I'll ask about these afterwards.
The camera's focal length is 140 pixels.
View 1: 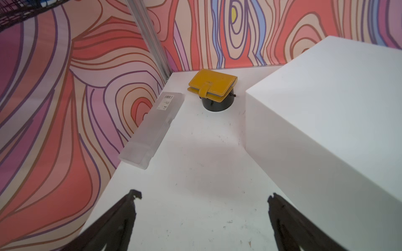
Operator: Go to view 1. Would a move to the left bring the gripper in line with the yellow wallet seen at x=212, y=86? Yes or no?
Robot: No.
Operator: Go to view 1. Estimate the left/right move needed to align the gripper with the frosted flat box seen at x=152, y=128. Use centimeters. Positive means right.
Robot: -12.1
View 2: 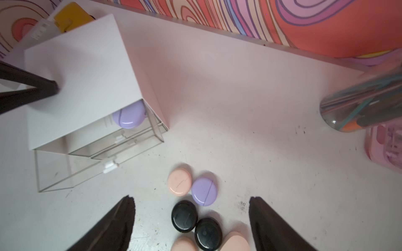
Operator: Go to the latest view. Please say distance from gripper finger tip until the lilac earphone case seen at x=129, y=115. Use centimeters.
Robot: 15.8
